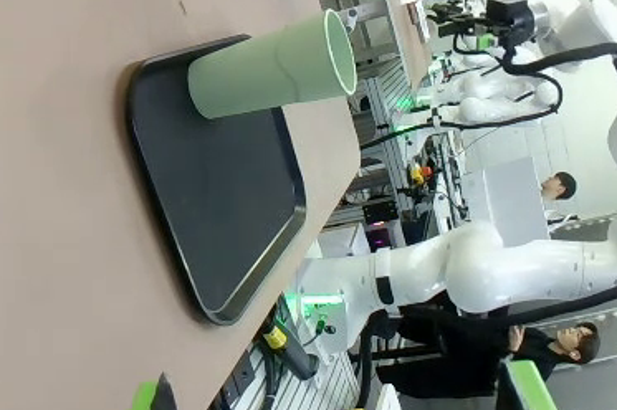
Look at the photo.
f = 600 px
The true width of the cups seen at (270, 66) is 7.1 cm.
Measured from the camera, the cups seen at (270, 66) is 56.1 cm away.
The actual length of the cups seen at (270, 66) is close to 17.2 cm.
